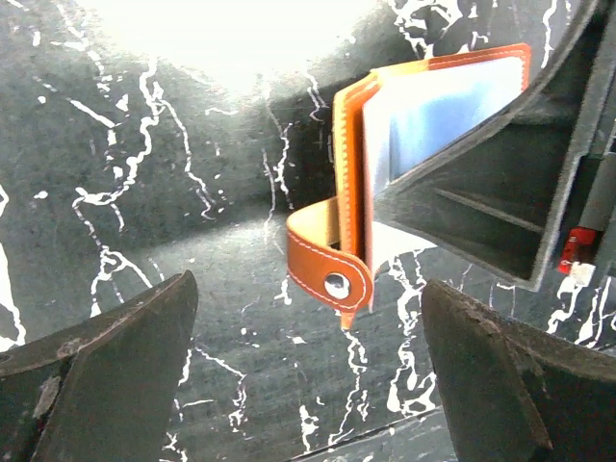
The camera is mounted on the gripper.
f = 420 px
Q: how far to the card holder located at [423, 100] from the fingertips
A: 0.117 m
